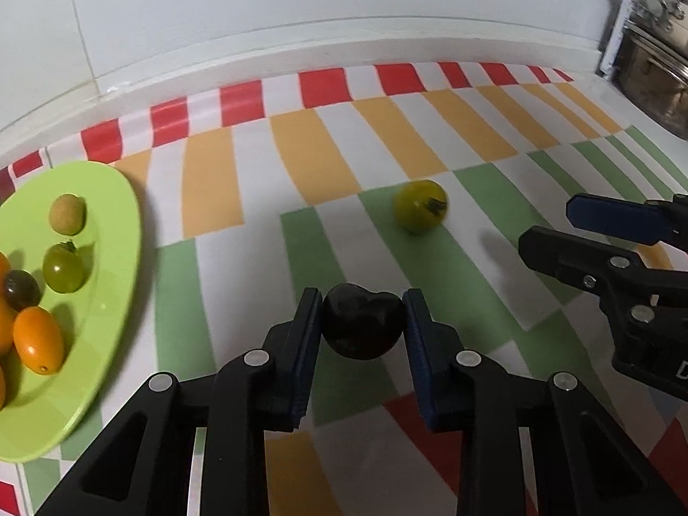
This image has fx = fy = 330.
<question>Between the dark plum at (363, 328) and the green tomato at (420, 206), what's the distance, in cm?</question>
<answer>Straight line: 7.7 centimetres.</answer>
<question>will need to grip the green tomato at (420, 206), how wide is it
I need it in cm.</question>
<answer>Close to 2.9 centimetres.</answer>
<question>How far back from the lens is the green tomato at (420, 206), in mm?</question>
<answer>The camera is 163 millimetres from the green tomato at (420, 206).</answer>
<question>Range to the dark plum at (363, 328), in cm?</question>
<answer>10.5 centimetres from the camera.</answer>
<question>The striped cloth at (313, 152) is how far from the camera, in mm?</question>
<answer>Close to 221 millimetres.</answer>
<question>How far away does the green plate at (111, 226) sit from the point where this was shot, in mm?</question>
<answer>That's 150 millimetres.</answer>
